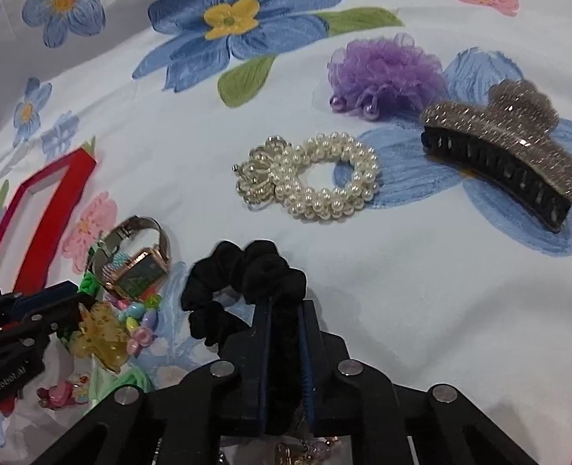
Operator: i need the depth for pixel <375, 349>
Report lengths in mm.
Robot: Pixel <375, 349> sits about 118 millimetres away.
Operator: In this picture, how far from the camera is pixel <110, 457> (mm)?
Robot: Approximately 44 millimetres.
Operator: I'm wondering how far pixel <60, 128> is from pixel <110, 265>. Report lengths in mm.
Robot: approx 347 millimetres
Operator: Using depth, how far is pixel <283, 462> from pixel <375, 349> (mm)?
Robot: Looks like 61 millimetres.
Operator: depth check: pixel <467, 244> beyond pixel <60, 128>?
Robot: no
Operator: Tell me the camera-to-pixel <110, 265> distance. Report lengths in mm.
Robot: Pixel <110, 265> sits about 185 millimetres away.
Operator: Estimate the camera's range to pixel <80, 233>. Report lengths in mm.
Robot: Pixel <80, 233> sits about 237 millimetres away.
